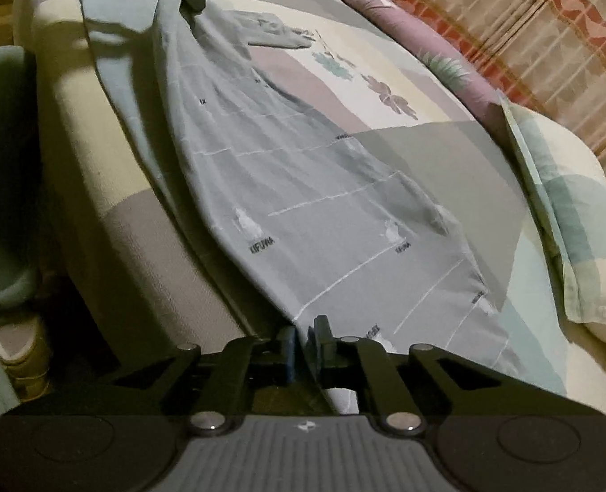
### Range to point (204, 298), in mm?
155 millimeters

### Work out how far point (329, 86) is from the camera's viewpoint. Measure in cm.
37.7 centimeters

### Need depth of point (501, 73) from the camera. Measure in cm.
191.5 centimeters

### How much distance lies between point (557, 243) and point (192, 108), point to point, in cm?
61.4 centimeters

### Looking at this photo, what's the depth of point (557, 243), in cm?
47.7 centimeters

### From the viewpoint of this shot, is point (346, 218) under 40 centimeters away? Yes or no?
yes

